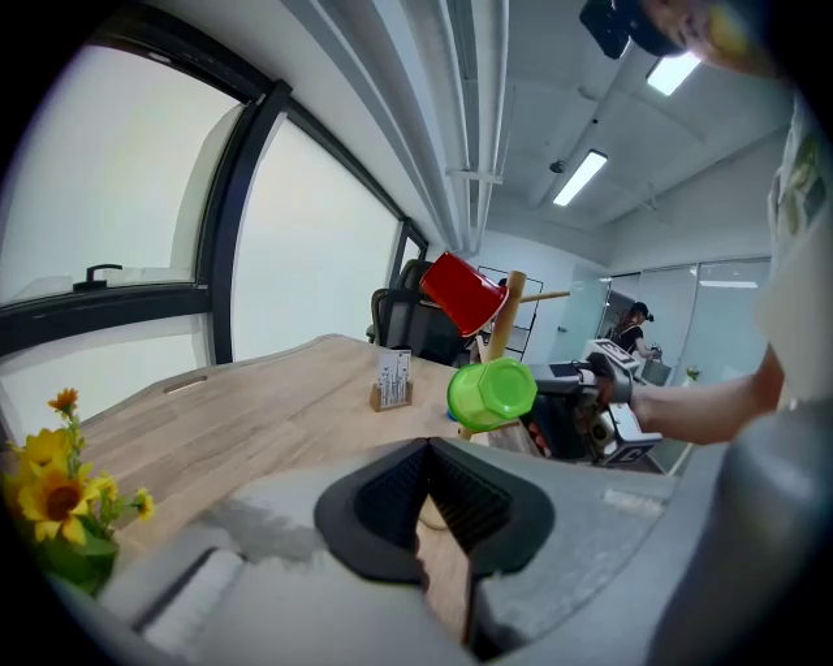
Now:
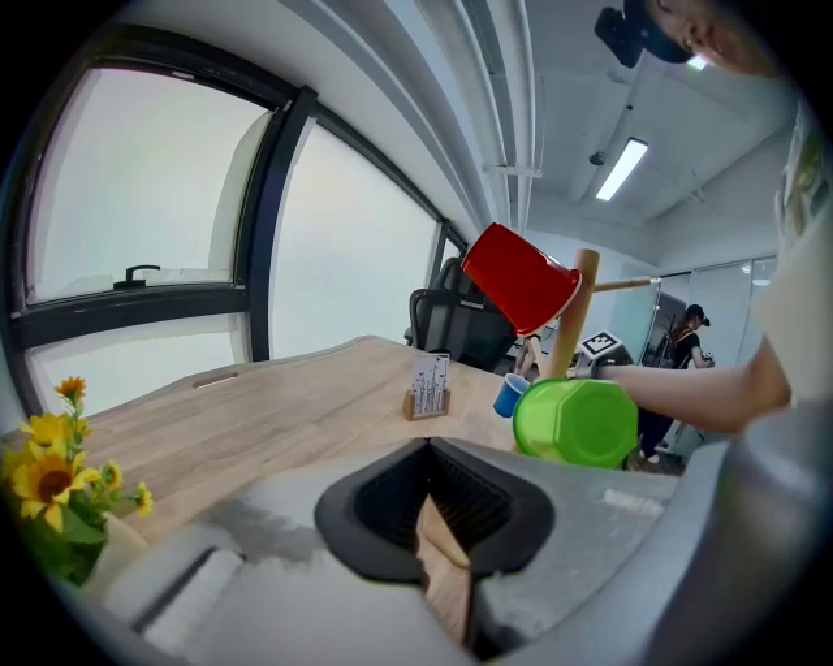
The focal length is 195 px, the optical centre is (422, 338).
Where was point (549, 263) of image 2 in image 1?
[484, 283]
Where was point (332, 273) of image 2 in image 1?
[294, 271]
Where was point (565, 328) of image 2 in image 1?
[498, 329]
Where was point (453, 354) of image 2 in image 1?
[414, 350]
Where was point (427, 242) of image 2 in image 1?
[389, 240]
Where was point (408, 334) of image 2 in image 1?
[370, 332]
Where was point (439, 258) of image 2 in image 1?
[400, 255]
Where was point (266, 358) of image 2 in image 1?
[229, 360]
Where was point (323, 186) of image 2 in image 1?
[288, 182]
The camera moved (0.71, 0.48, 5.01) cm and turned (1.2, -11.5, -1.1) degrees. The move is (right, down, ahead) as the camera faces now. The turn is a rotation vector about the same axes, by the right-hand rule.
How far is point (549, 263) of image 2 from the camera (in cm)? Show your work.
Match in image 1: (484, 283)
Lens distortion: too large to triangulate
Estimated depth ~ 12.3 cm
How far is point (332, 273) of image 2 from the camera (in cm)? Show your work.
Match in image 1: (294, 271)
Lens distortion: too large to triangulate
Estimated depth ~ 100.5 cm
